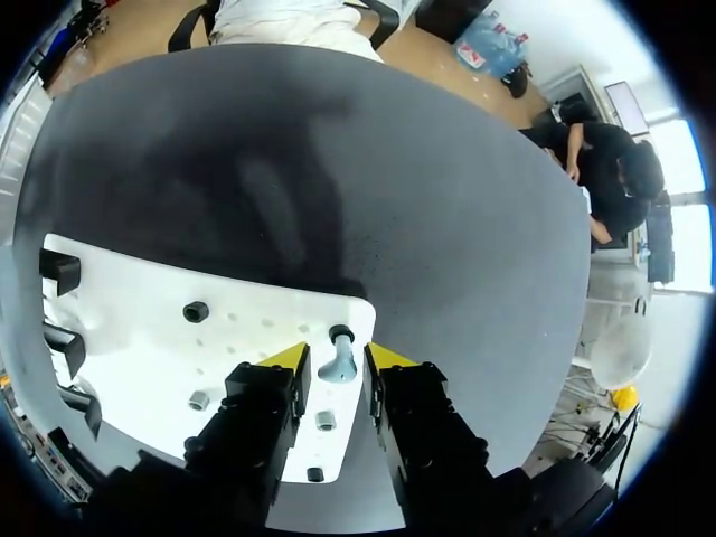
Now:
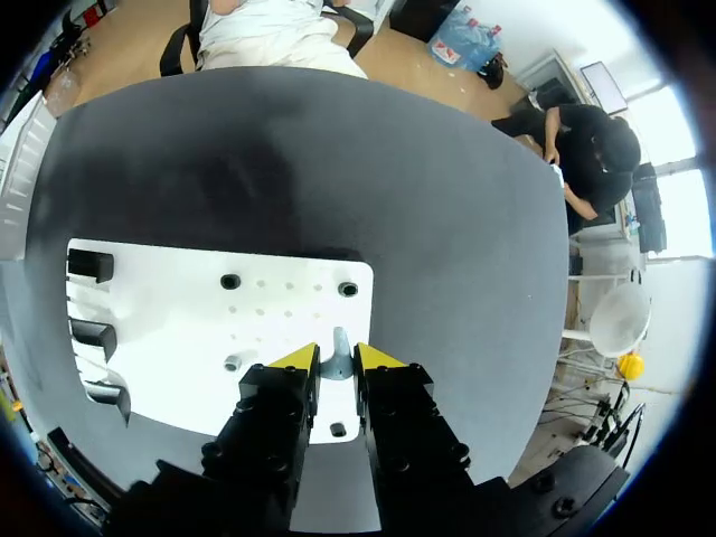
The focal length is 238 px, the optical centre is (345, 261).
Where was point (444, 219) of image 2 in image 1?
[468, 248]
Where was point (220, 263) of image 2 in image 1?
[190, 286]
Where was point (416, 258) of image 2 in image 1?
[430, 296]
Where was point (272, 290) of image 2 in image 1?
[246, 326]
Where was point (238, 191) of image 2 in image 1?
[216, 196]
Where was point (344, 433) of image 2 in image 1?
[321, 479]
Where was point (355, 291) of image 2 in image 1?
[349, 338]
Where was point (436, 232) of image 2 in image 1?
[457, 263]
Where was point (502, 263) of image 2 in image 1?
[523, 300]
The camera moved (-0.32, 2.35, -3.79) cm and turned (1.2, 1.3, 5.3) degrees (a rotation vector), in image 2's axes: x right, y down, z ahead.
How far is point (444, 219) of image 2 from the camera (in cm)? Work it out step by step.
Match in image 1: (468, 248)
Lens distortion: too large to triangulate
Estimated depth: about 19.9 cm
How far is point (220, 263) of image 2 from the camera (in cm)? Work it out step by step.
Match in image 1: (190, 286)
Lens distortion: too large to triangulate
Estimated depth: about 14.9 cm
